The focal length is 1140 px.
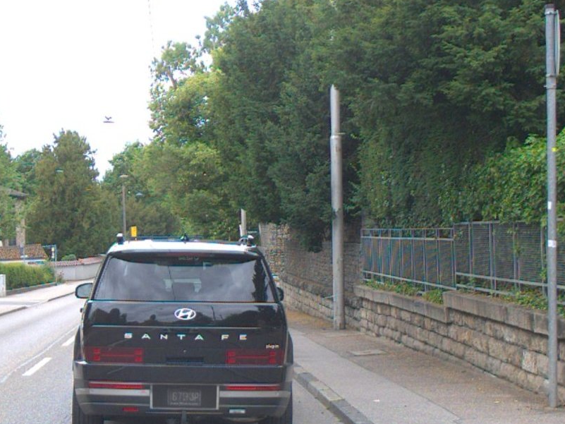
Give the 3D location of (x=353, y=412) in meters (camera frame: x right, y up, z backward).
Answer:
(0.70, -1.90, -11.38)

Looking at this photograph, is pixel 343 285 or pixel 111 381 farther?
pixel 343 285

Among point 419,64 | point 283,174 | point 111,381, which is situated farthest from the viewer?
point 283,174

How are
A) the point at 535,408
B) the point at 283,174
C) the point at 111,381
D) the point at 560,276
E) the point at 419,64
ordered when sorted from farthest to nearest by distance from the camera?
1. the point at 283,174
2. the point at 419,64
3. the point at 560,276
4. the point at 535,408
5. the point at 111,381

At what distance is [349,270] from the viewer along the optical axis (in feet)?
82.6

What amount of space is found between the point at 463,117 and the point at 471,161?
65 centimetres

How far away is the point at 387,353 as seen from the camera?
17790 mm

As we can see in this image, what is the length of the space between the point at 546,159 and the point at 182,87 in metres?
61.5

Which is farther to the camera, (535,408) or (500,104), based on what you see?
(500,104)

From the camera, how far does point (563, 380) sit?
1141 cm

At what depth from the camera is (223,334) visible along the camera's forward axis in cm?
877

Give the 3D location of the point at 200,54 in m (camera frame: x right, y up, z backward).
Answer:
(-5.14, 9.39, -71.57)

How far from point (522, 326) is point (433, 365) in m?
3.11

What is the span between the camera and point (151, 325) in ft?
28.5

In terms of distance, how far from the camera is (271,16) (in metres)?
29.3

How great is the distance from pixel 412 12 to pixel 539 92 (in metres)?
1.69

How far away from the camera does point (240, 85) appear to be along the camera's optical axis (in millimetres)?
29579

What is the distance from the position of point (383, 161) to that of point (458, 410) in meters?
9.96

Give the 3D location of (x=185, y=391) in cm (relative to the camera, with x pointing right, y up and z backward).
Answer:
(-76, -133, -885)

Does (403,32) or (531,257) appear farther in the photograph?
(403,32)

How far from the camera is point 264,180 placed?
28659mm

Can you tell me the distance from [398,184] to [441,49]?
562cm

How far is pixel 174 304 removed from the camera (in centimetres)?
880
